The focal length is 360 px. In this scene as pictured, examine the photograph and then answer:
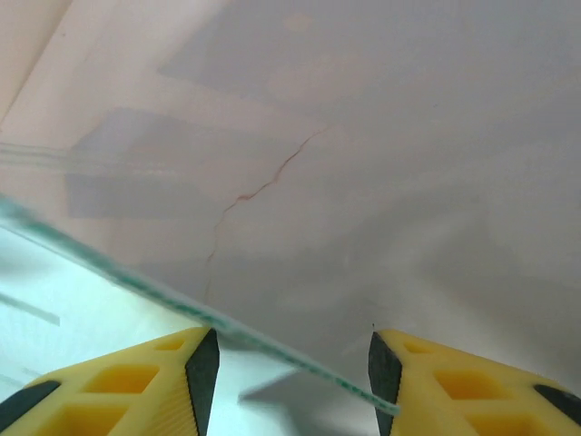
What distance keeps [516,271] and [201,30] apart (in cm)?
18.5

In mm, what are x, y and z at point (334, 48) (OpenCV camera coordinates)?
(17, -63, 133)

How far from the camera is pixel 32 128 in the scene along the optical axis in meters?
0.45

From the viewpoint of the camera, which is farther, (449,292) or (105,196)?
(105,196)

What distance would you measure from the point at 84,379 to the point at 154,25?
0.23 metres

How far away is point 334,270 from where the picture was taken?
13.3 centimetres

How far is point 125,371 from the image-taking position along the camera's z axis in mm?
71

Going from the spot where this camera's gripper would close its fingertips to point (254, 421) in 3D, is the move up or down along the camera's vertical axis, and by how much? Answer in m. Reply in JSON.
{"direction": "down", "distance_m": 0.060}

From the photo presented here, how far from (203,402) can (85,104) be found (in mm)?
319

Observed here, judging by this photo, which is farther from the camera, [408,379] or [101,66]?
[101,66]

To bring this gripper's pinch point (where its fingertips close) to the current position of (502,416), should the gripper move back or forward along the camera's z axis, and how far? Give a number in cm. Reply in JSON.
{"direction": "back", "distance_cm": 3.7}

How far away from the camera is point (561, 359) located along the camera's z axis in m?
0.09

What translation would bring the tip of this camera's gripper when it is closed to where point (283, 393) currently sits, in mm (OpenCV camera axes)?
(-4, 41, 57)

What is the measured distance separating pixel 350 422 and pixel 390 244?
0.07m

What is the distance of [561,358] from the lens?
0.09 metres

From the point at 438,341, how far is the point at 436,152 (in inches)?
2.25

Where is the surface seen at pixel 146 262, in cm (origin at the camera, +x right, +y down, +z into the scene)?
(-9.5, 2.9, 23.7)

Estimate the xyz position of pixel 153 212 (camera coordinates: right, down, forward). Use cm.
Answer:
(-8.7, -0.4, 23.0)

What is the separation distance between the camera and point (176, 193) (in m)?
0.21

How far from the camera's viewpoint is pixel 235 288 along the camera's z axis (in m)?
0.17

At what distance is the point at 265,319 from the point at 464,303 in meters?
0.09

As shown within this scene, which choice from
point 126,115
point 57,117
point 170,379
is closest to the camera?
point 170,379

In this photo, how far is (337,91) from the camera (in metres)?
0.13

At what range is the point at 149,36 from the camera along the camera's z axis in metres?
0.23

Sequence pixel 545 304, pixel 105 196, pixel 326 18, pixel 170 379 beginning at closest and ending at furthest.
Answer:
pixel 170 379
pixel 545 304
pixel 326 18
pixel 105 196

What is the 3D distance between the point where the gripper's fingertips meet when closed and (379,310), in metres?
0.04
